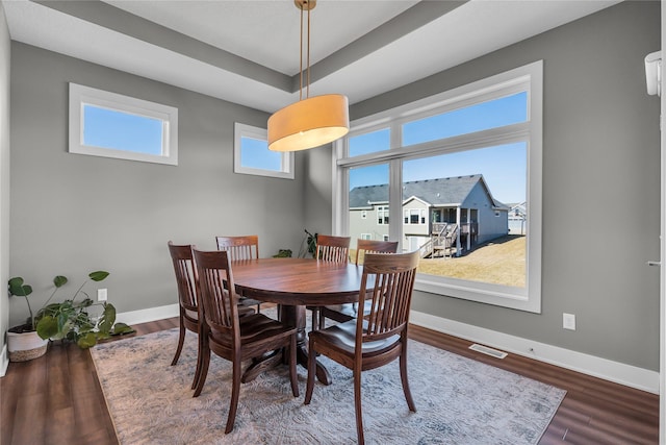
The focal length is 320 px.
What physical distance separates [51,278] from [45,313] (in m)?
0.35

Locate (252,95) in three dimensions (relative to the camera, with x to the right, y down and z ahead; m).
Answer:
(-0.99, -1.56, 3.97)

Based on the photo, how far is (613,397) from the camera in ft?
6.77

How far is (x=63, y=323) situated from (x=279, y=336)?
5.91 ft

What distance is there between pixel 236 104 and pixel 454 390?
3.98 metres

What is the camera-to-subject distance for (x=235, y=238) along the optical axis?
3.34 meters

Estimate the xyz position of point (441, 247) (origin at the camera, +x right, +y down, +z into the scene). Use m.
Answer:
(1.17, 0.27, 3.48)

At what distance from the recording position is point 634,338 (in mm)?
2229

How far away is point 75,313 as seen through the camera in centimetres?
289

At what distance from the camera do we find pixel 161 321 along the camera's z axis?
3.54 meters

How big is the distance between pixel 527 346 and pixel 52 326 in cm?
370

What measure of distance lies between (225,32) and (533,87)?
275cm

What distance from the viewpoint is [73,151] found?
121 inches

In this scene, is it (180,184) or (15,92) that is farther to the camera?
(180,184)

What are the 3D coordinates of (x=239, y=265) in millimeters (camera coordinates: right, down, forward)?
(-793, 363, 2754)

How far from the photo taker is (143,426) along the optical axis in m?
1.74

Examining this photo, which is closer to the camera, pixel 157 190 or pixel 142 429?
pixel 142 429

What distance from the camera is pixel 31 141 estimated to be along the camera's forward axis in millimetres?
2879

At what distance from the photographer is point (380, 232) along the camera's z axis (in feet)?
13.3

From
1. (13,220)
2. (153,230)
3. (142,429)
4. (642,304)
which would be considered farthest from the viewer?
(153,230)

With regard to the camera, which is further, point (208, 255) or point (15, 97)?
point (15, 97)

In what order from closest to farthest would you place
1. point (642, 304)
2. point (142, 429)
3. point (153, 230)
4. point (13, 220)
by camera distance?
point (142, 429), point (642, 304), point (13, 220), point (153, 230)

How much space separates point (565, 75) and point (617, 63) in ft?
1.01
